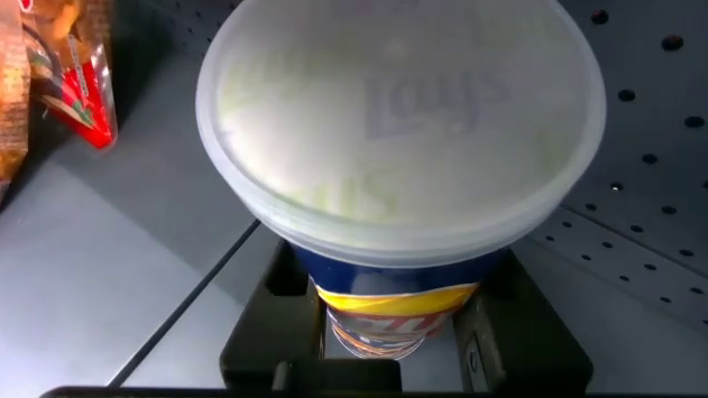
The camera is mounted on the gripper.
Is pixel (664, 307) more distant from the camera than 20 cm? yep
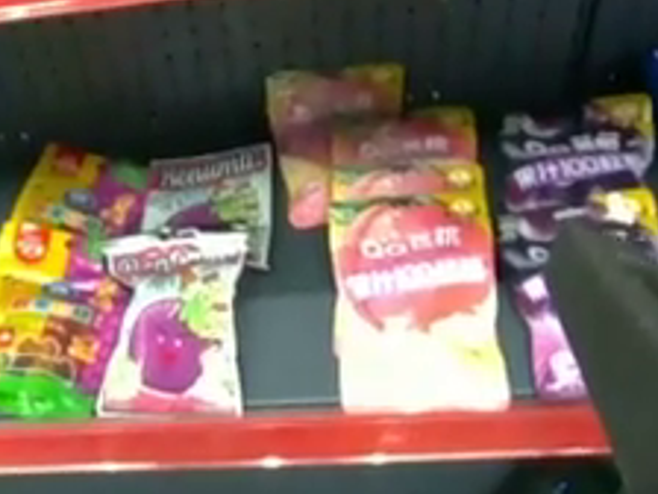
Is pixel (536, 333) more distant from the camera than 100 cm? nope
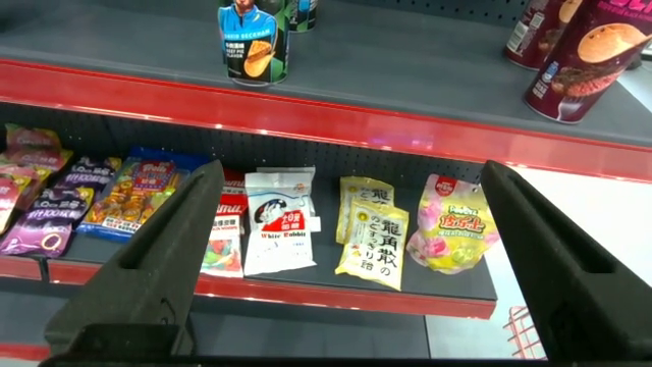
Is pixel (499, 23) more distant from the camera than 40 cm? yep
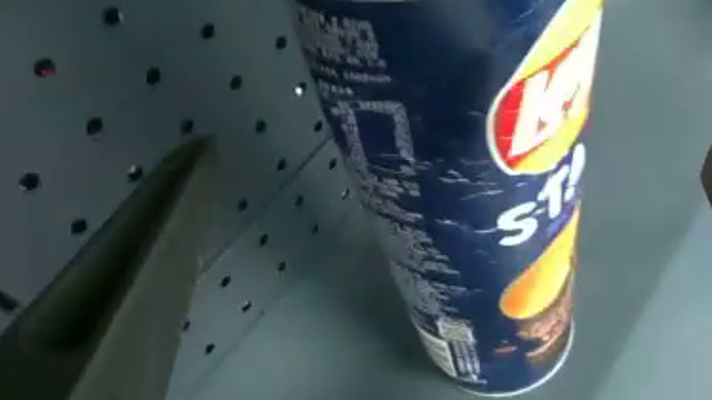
Is pixel (6, 263) more distant from the camera than 12 cm? yep
